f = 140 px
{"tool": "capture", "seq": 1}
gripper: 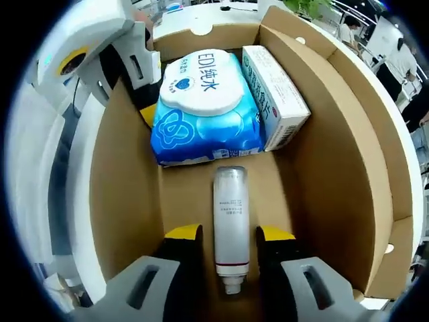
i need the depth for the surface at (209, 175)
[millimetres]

144 mm

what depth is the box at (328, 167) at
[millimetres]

80 mm

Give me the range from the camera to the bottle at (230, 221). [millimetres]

102 mm

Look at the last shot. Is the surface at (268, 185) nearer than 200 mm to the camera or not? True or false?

true

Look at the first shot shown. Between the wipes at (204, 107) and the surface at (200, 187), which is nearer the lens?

the wipes at (204, 107)

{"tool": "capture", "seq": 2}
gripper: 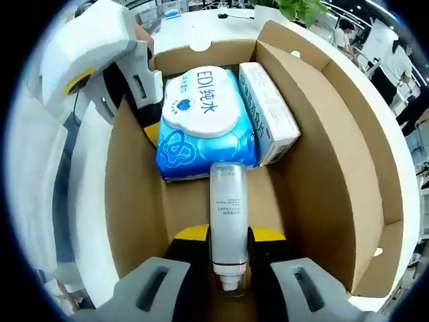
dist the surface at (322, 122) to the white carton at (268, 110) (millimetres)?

50 mm

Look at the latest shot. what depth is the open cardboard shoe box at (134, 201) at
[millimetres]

99 mm

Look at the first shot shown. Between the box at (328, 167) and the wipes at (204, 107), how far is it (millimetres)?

101 mm

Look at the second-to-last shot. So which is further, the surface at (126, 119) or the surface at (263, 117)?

the surface at (263, 117)

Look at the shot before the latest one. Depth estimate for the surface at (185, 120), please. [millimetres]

105 mm

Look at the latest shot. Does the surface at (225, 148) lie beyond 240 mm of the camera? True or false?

false

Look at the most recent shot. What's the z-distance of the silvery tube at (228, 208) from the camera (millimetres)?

101 mm

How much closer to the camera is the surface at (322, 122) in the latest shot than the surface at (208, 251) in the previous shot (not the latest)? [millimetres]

39 mm

